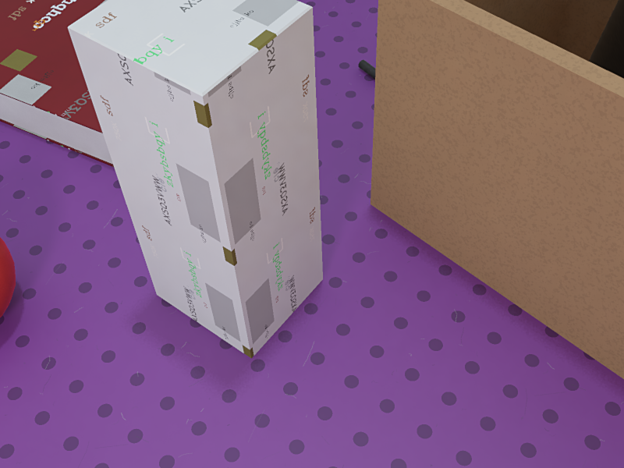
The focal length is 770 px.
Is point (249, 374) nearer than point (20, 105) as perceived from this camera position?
Yes

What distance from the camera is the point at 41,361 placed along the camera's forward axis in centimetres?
44.1

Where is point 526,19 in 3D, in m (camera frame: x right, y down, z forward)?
(0.141, -0.140, 0.504)

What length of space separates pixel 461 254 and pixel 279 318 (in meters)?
0.12

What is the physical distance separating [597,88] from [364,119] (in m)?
0.25

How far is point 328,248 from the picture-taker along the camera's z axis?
48.6 centimetres

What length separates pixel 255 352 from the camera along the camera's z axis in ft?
1.44

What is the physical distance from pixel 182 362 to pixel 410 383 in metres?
0.13

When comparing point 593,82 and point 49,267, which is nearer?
point 593,82

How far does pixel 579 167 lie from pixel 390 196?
150 mm

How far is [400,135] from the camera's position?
1.444 feet

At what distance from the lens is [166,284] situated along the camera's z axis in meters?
0.44

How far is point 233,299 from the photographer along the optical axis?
0.40 m

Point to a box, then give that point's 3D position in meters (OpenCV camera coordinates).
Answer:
[214, 151], at (-0.039, -0.033, 0.310)

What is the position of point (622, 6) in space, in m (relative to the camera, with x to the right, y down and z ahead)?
(0.158, -0.115, 0.390)

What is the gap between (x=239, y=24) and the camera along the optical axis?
31.3cm

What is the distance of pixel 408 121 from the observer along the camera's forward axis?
427 millimetres

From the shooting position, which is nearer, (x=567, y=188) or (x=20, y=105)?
(x=567, y=188)
